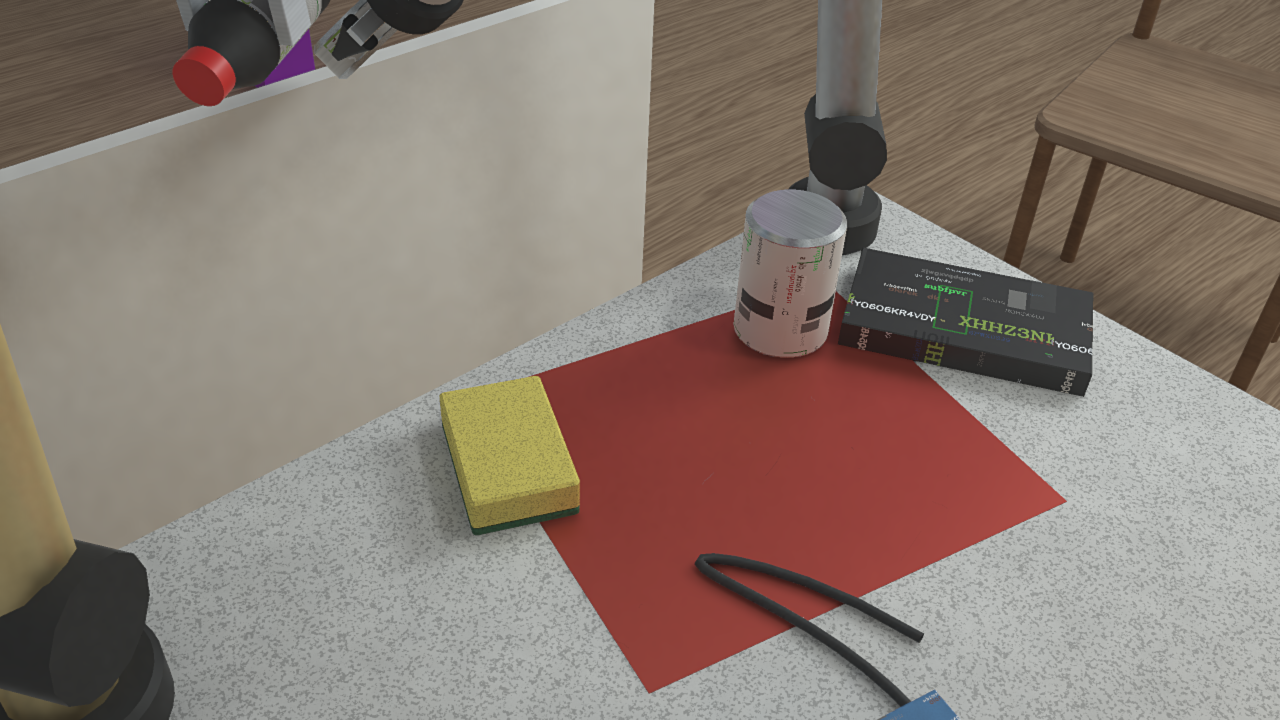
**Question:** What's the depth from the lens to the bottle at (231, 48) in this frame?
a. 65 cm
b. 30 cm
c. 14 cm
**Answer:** a

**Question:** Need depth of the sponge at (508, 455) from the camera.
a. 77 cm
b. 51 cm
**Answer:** a

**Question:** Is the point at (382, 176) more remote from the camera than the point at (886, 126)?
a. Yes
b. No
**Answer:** b

